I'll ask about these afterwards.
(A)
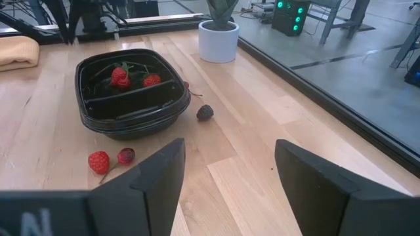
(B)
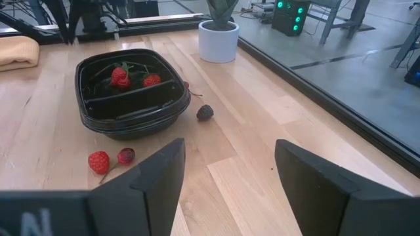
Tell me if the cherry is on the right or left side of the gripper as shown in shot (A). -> left
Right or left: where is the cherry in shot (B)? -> left
